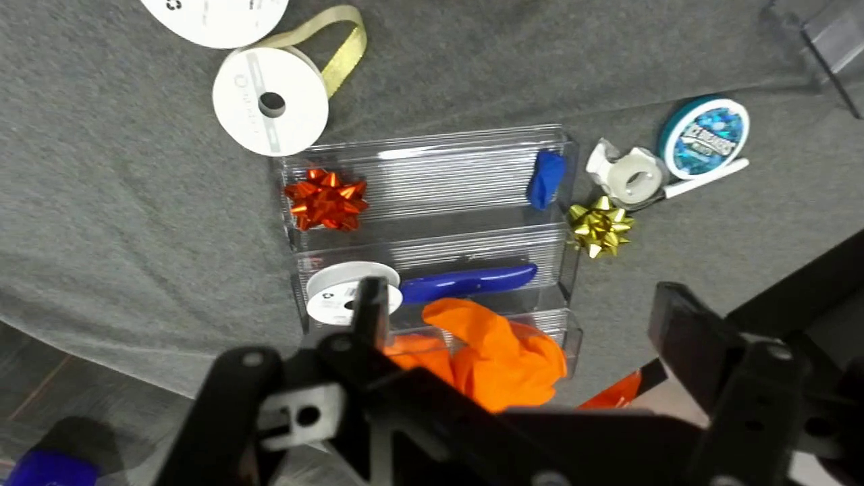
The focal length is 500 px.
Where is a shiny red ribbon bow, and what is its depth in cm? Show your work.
Position in the image: (327, 199)
Edge pixels: (289, 200), (364, 200)
Size in pixels = 364 - 289 = 75 px
Actual size ≈ 6.3 cm
Depth = focal length · actual size / size in pixels = 500 · 6.3 / 75 = 42.0 cm
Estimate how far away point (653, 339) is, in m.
0.16
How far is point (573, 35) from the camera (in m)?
0.39
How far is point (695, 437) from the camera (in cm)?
8.8
